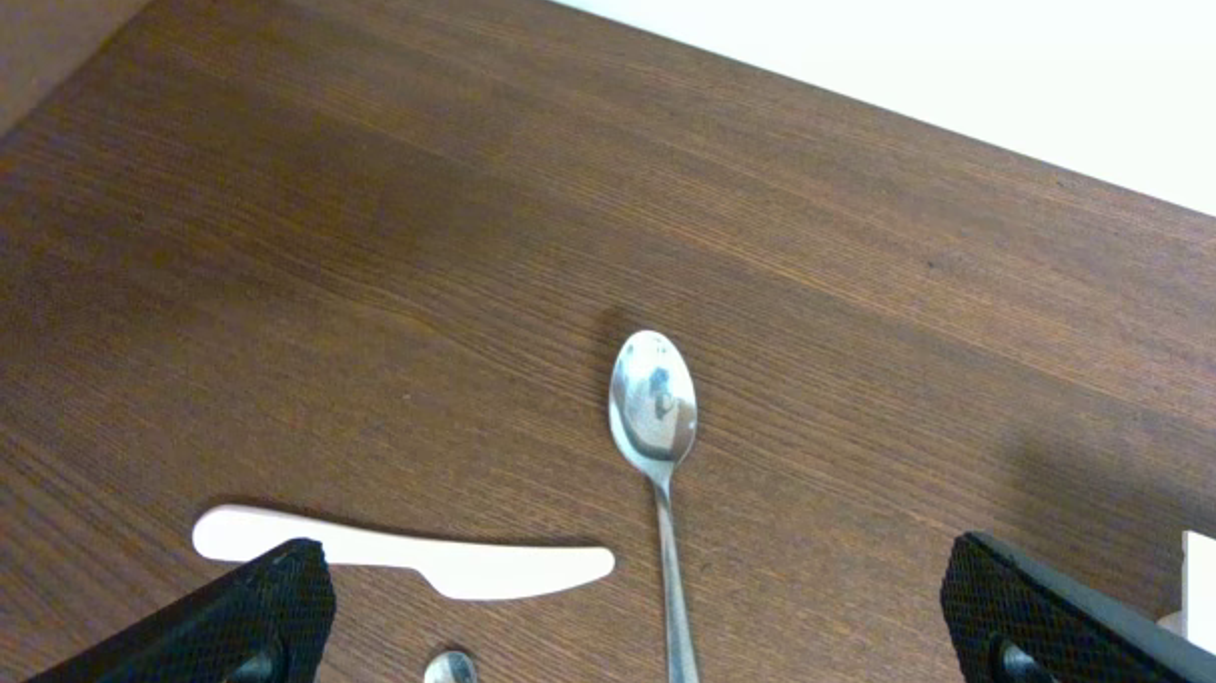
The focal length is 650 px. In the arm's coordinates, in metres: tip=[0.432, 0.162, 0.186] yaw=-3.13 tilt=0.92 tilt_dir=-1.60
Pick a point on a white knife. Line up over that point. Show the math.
White knife: at (477, 571)
Where the gripper would land: (613, 634)
Error right in the picture ≈ -0.059 m
Error up in the picture ≈ 0.024 m
Picture right, in the arm's axes = (cos(yaw), sin(yaw)) = (cos(-3.13), sin(-3.13)) = (-1.000, -0.012)
Picture up, in the arm's axes = (-sin(yaw), cos(yaw)) = (0.012, -1.000)
Move = error right × picture right + error up × picture up = -0.059 × (-1.000, -0.012) + 0.024 × (0.012, -1.000) = (0.059, -0.023) m
New position = tip + move = (0.432, 0.162) + (0.059, -0.023) = (0.491, 0.139) m
Length of the move = √(0.059² + (-0.023)²) = 0.063 m
Lined up before the move (within 0.02 m)? 0.063 ≥ 0.02, so no
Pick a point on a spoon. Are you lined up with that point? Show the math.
Spoon: at (652, 387)
Where the gripper would land: (613, 634)
Error right in the picture ≈ 0.014 m
Error up in the picture ≈ 0.102 m
Picture right, in the arm's axes = (cos(yaw), sin(yaw)) = (cos(-3.13), sin(-3.13)) = (-1.000, -0.012)
Picture up, in the arm's axes = (-sin(yaw), cos(yaw)) = (0.012, -1.000)
Move = error right × picture right + error up × picture up = 0.014 × (-1.000, -0.012) + 0.102 × (0.012, -1.000) = (-0.013, -0.102) m
New position = tip + move = (0.432, 0.162) + (-0.013, -0.102) = (0.419, 0.060) m
Length of the move = √((-0.013)² + (-0.102)²) = 0.103 m
Lined up (within 0.02 m)? 0.103 ≥ 0.02, so no
